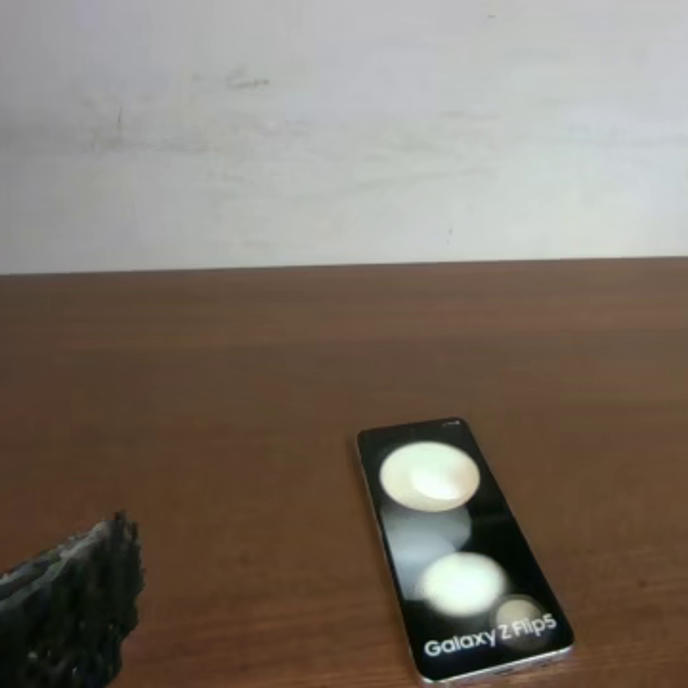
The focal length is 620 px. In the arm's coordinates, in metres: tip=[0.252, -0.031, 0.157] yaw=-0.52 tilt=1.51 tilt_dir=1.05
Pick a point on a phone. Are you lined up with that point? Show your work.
Phone: at (457, 555)
Going straight down, the gripper lands: below the image
Gap right in the image ≈ 0.012 m
Gap up in the image ≈ 0.150 m
Image right, in the arm's axes = (cos(yaw), sin(yaw)) = (cos(-0.52), sin(-0.52)) = (0.868, -0.497)
Image up, in the arm's axes = (-sin(yaw), cos(yaw)) = (0.497, 0.868)
Move = gap right * image right + gap up * image up = 0.012 * (0.868, -0.497) + 0.150 * (0.497, 0.868) = (0.085, 0.124) m
Target = tip + move = (0.252, -0.031) + (0.085, 0.124) = (0.337, 0.093) m
Distance to move = sqrt(0.085^2 + 0.124^2) = 0.150 m
Lined up (within 0.02 m)? 0.150 >= 0.02, so no
